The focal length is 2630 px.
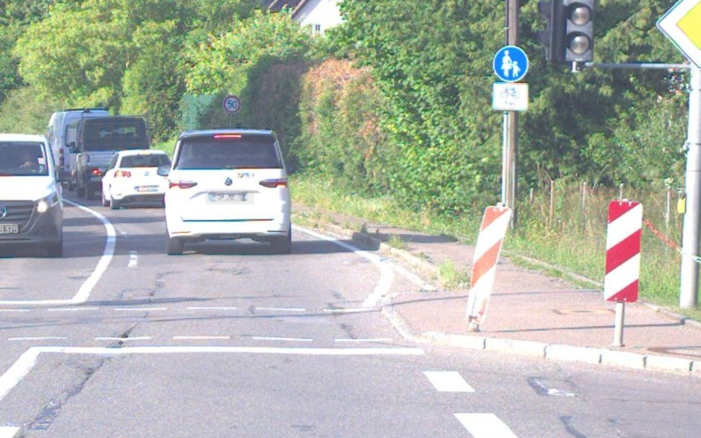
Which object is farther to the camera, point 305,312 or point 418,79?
point 418,79

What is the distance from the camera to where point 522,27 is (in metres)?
45.2

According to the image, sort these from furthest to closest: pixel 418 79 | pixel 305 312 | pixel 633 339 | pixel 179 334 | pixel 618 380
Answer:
1. pixel 418 79
2. pixel 305 312
3. pixel 179 334
4. pixel 633 339
5. pixel 618 380

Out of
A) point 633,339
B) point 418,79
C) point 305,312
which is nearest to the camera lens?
point 633,339

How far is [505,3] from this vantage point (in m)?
46.1

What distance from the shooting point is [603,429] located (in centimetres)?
1496

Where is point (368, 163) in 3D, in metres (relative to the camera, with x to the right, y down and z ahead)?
(0.44, -1.38, 65.59)

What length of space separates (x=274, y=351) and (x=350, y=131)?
4551 cm

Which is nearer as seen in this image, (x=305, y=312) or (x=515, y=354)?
(x=515, y=354)

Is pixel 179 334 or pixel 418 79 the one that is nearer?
pixel 179 334

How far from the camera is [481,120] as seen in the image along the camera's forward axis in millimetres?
50298

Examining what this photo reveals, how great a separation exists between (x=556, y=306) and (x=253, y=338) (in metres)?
4.24

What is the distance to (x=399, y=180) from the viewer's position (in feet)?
200

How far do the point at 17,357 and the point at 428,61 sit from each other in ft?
103

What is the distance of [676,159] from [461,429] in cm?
2351

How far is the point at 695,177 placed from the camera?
125ft

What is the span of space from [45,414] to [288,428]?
1647 mm

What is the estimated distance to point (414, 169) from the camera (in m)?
52.3

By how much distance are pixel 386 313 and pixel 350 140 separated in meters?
40.7

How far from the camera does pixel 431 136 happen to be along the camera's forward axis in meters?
52.7

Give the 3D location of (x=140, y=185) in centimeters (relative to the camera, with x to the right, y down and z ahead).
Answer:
(-522, -82, 6521)

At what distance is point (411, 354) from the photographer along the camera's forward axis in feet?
67.1

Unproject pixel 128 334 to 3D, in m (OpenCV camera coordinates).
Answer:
(-1.90, 0.99, 22.55)
